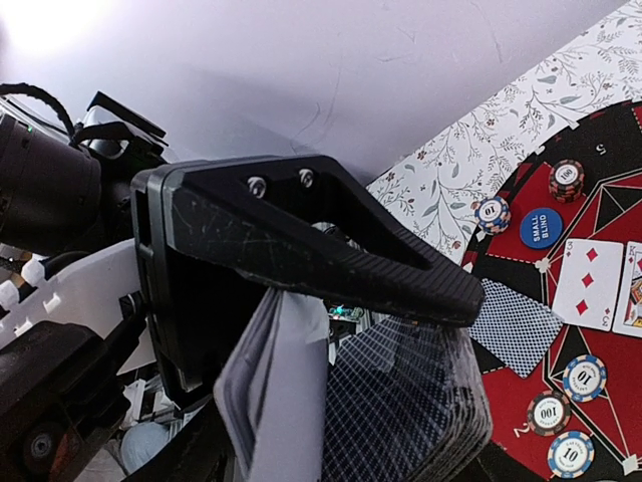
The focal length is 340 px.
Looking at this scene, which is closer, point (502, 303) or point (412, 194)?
point (502, 303)

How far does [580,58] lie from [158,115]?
0.692 meters

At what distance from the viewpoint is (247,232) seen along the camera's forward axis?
75 mm

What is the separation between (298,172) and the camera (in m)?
0.103

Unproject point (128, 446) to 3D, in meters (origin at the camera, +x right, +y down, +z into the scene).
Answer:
(-0.488, 0.521, 0.655)

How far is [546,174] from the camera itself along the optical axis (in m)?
0.328

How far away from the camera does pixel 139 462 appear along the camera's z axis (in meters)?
0.617

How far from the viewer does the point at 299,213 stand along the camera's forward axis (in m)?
0.104

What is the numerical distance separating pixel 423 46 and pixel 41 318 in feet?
1.847

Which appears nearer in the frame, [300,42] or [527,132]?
[527,132]

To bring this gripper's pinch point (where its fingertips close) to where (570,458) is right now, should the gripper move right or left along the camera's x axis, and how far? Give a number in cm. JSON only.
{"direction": "right", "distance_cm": 19.5}

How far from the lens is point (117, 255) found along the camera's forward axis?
99 mm

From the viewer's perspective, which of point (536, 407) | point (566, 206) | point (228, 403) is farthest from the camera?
point (566, 206)

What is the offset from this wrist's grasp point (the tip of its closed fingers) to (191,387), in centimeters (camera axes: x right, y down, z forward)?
(-5.3, 0.6, 2.6)

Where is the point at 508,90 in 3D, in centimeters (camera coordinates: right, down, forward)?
(28.1, -22.5, 43.4)

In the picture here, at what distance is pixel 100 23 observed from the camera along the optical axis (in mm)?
401

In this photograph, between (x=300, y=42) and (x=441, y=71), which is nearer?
(x=300, y=42)

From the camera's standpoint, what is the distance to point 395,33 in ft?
1.480

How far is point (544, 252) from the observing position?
295mm

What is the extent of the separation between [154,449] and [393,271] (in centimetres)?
84.4

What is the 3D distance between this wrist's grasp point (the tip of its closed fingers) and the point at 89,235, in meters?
0.129

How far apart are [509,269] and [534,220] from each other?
0.197 ft

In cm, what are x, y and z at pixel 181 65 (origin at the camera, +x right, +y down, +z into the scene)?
(-23.1, -28.2, 47.6)

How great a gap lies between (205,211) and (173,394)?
90mm

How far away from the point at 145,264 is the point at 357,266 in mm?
68

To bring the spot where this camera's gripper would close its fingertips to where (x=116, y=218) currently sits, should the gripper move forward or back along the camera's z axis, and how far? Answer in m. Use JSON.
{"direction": "forward", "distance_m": 0.047}

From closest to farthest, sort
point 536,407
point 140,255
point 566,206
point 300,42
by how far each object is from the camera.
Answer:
1. point 140,255
2. point 536,407
3. point 566,206
4. point 300,42
